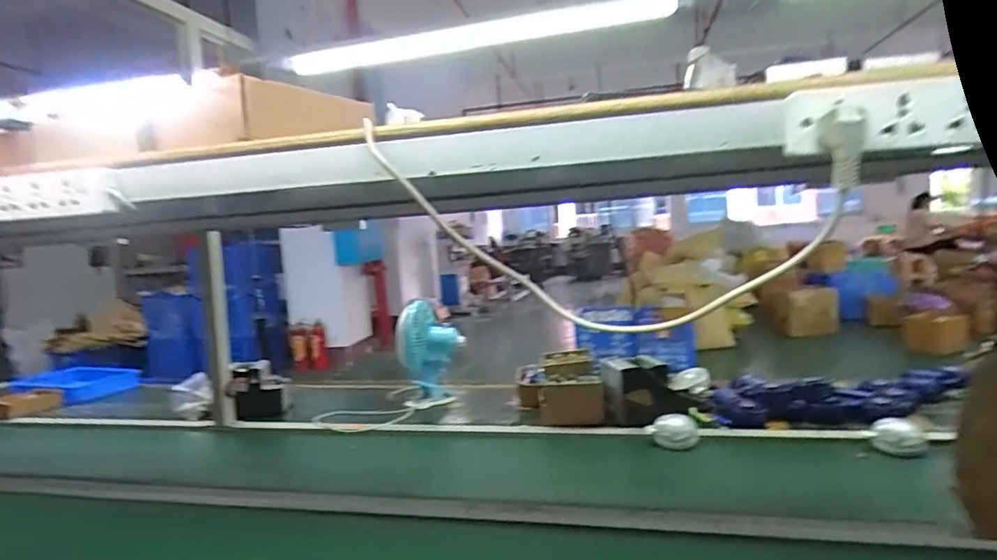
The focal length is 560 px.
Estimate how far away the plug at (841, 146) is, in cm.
44.1
